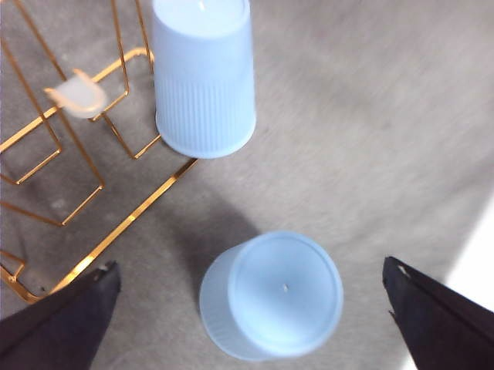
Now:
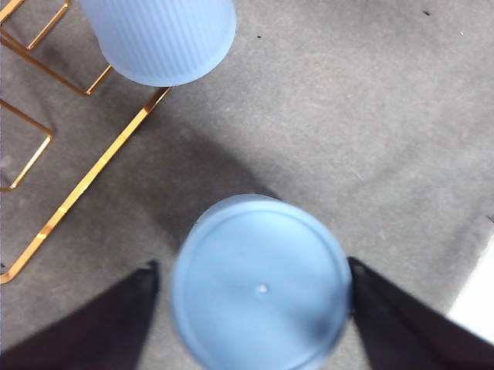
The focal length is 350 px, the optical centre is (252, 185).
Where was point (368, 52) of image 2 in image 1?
[345, 148]
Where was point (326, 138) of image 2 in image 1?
[314, 207]
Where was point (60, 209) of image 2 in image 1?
[100, 245]
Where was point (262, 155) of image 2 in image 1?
[265, 215]
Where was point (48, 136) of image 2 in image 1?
[99, 186]
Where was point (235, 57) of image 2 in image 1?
[249, 142]
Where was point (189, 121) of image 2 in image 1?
[210, 185]
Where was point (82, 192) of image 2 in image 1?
[120, 233]
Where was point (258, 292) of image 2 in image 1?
[282, 285]
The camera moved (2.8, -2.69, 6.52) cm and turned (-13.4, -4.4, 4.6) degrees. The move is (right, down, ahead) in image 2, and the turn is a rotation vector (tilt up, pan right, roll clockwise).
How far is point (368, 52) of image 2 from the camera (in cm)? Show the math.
Match in image 1: (345, 148)
Lens distortion: small
Corrected for the turn = (345, 148) rotated by (13.4, 4.4, -4.6) degrees = (374, 50)
Shift in x = 374 − 368 = 6 px, too small to triangulate
Depth ≈ 26.2 cm
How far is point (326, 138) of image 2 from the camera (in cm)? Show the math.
Match in image 1: (314, 207)
Lens distortion: small
Corrected for the turn = (314, 207) rotated by (13.4, 4.4, -4.6) degrees = (342, 118)
Shift in y = 118 − 138 = -20 px
Pixels from centre = 118 − 185 = -67 px
Depth = (focal length × move down − pixels from centre × move ahead) ÷ shift = (350 × (-2.69) − (-67) × 6.52) ÷ (-20) = (-941.5 − (-436.84)) ÷ (-20) = -504.66 ÷ (-20) = 25.2 cm
